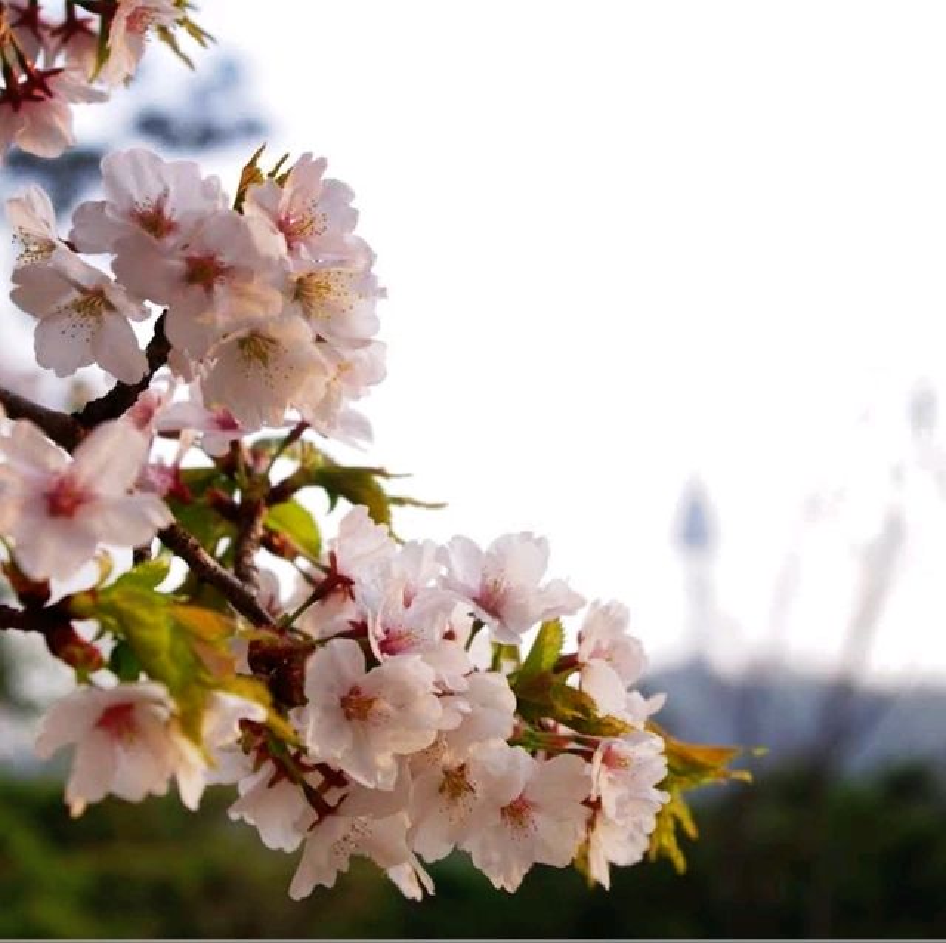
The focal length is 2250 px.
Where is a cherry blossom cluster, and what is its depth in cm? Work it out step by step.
Pixel: (404, 724)
Opposite edges: (40, 738), (657, 707)
Size in pixels = √((657 − 40)² + (738 − 707)²) = 618 px
Physical size ≈ 14.0 cm
Depth = focal length × physical size / size in pixels = 2250 × 14.0 / 618 = 51.0 cm
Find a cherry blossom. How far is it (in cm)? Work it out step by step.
Pixel: (204, 278)
Opposite edges: (116, 274), (275, 281)
Size in pixels = √((275 − 116)² + (281 − 274)²) = 159 px
Physical size ≈ 3.5 cm
Depth = focal length × physical size / size in pixels = 2250 × 3.5 / 159 = 49.5 cm
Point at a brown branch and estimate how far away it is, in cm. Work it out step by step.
Pixel: (127, 389)
Opposite edges: (87, 427), (167, 340)
Size in pixels = √((167 − 87)² + (427 − 340)²) = 118 px
Physical size ≈ 2.8 cm
Depth = focal length × physical size / size in pixels = 2250 × 2.8 / 118 = 53.4 cm
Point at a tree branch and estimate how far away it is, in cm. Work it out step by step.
Pixel: (215, 574)
Opposite edges: (164, 528), (271, 624)
Size in pixels = √((271 − 164)² + (624 − 528)²) = 144 px
Physical size ≈ 3.4 cm
Depth = focal length × physical size / size in pixels = 2250 × 3.4 / 144 = 53.1 cm
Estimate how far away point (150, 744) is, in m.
0.447
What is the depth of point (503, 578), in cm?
55.3
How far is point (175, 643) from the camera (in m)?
0.440
